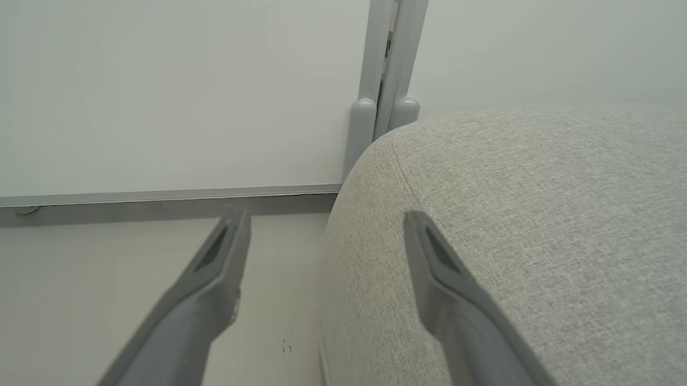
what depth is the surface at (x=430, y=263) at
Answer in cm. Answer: 9.2 cm
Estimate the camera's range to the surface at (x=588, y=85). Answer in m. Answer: 0.658 m
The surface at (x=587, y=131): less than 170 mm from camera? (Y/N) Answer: N
